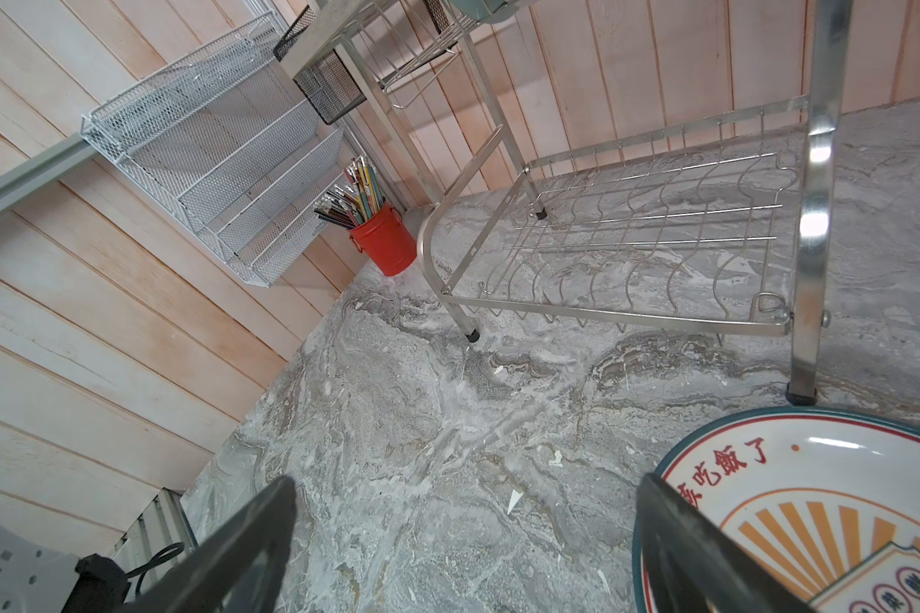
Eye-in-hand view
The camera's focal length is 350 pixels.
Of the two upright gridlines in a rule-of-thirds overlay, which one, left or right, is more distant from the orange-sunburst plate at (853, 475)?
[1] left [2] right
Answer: 1
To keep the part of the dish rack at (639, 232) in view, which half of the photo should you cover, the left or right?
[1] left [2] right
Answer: 1
